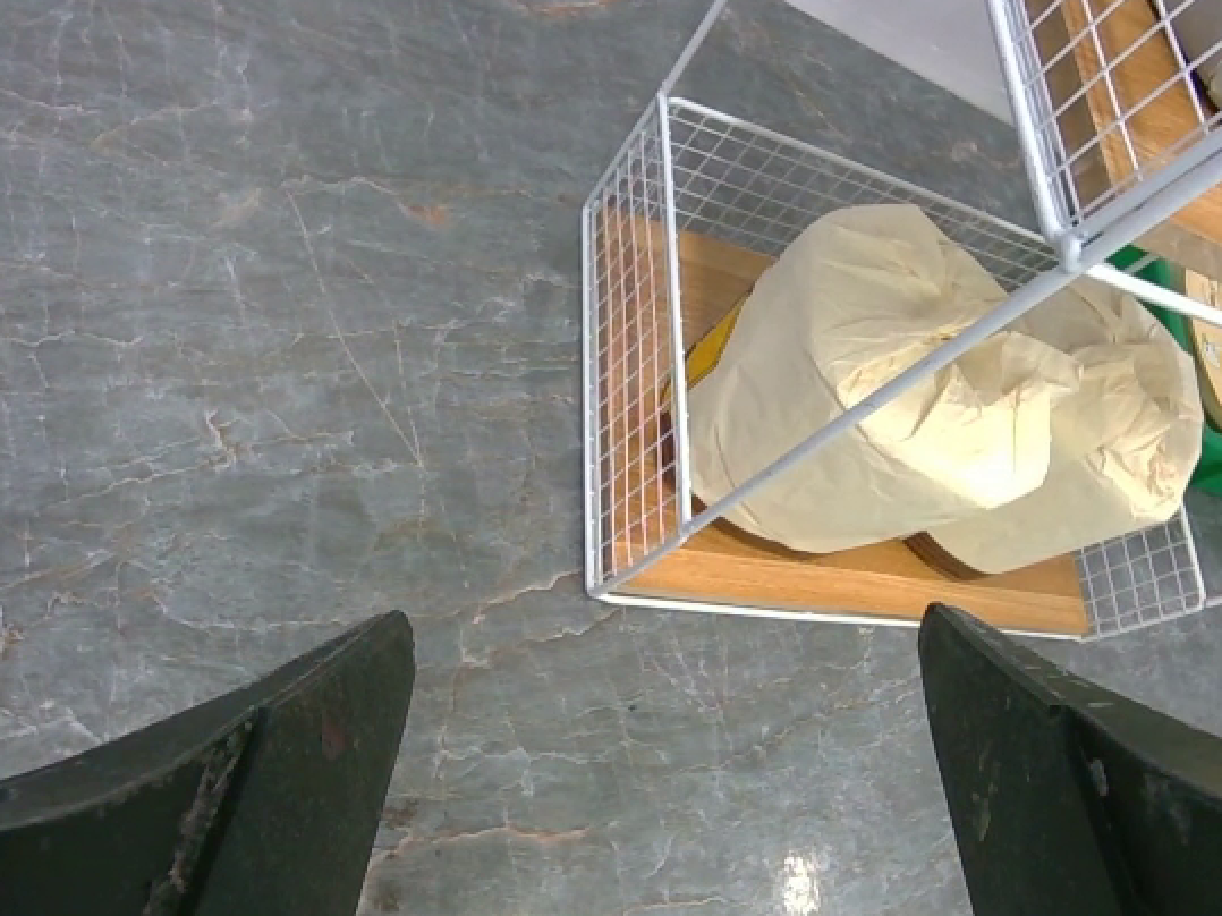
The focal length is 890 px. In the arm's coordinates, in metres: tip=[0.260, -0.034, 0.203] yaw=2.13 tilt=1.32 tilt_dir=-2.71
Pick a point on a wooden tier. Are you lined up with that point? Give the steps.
Wooden tier: pixel (724, 565)
Going straight down, the gripper lands at: (414, 773)
Offset right in the picture ≈ 0.119 m
Offset up in the picture ≈ 0.093 m
Picture right, in the arm's axes = (cos(yaw), sin(yaw)) = (cos(2.13), sin(2.13)) = (-0.531, 0.848)
Picture up, in the arm's axes = (-sin(yaw), cos(yaw)) = (-0.848, -0.531)
Move = offset right × picture right + offset up × picture up = 0.119 × (-0.531, 0.848) + 0.093 × (-0.848, -0.531) = (-0.142, 0.052) m
Goal = tip + move = (0.260, -0.034) + (-0.142, 0.052) = (0.118, 0.018) m
Distance to move = √((-0.142)² + 0.052²) = 0.151 m
Lined up (within 0.02 m)? 0.151 ≥ 0.02, so no
